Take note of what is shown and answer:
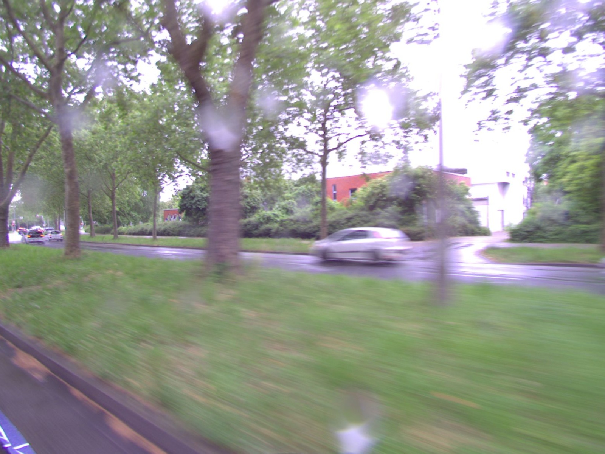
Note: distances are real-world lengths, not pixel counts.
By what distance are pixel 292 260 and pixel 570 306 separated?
52.8 ft

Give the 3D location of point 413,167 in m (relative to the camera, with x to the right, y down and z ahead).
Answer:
(6.70, -3.49, 22.98)

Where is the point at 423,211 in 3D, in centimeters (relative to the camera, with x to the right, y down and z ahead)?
(779, -97, 2462)

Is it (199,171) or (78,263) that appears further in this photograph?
(199,171)

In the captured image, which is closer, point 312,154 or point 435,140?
point 435,140

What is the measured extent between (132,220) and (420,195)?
61999 millimetres

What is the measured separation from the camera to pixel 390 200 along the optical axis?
28.8 meters

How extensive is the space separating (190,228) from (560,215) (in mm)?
44241

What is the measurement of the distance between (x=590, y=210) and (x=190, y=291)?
22.1 meters

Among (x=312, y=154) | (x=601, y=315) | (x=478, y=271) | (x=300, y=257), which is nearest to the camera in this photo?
(x=601, y=315)

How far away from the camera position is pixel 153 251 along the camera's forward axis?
32.4m

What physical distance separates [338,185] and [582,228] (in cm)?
2496

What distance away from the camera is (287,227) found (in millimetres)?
33011

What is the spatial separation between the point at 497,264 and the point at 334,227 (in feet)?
48.4

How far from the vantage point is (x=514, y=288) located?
6871 millimetres

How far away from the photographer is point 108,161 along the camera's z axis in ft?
111

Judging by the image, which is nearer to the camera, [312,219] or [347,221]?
[347,221]

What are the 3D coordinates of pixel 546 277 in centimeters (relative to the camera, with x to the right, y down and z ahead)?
(887, 178, 1406)

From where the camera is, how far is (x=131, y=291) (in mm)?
7708

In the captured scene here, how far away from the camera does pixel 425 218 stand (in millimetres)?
27879

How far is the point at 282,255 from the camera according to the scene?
22004mm

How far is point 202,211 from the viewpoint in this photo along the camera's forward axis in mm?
43132

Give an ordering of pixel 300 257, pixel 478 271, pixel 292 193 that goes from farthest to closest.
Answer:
pixel 292 193
pixel 300 257
pixel 478 271
